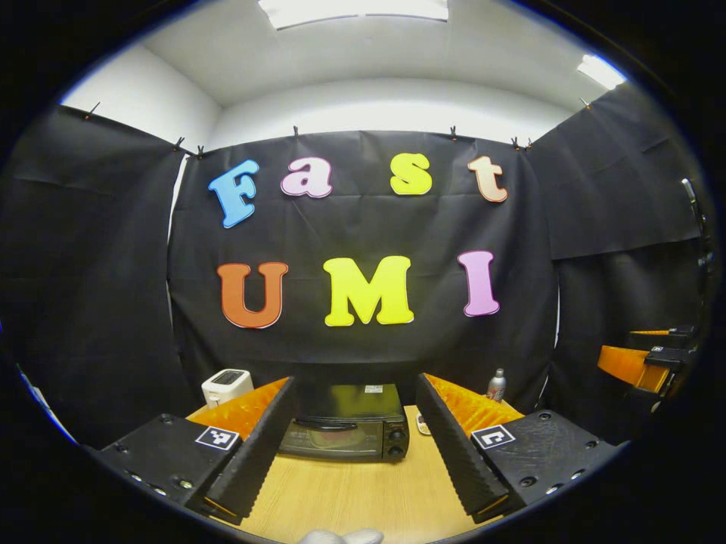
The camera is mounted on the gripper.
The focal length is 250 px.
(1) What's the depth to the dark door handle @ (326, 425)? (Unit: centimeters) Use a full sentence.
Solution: The dark door handle @ (326, 425) sits 38.6 cm from the camera.
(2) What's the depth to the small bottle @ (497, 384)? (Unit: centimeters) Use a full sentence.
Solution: The small bottle @ (497, 384) sits 55.8 cm from the camera.
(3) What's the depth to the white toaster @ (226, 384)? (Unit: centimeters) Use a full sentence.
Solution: The white toaster @ (226, 384) sits 58.1 cm from the camera.
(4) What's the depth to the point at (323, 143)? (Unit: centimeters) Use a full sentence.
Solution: The point at (323, 143) sits 92.2 cm from the camera.
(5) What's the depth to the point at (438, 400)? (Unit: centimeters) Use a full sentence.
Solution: The point at (438, 400) sits 10.5 cm from the camera.
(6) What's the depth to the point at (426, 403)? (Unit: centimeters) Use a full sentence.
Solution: The point at (426, 403) sits 11.8 cm from the camera.
